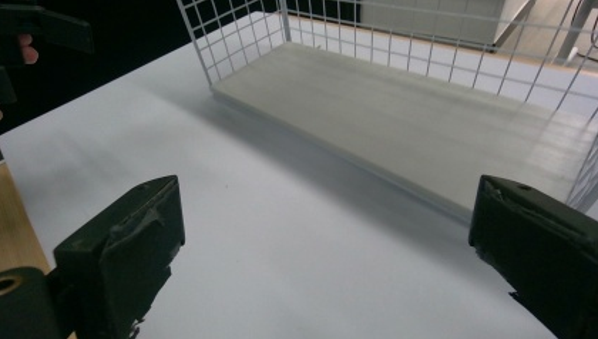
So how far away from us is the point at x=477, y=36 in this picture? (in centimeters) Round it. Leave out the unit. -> 153
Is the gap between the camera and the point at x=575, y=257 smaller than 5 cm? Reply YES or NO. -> NO
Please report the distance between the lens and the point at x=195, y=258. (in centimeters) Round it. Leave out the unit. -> 25
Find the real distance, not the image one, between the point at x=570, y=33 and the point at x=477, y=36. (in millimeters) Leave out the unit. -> 354
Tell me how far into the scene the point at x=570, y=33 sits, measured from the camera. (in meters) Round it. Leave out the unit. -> 1.29
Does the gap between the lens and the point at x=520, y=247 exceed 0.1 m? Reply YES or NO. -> NO
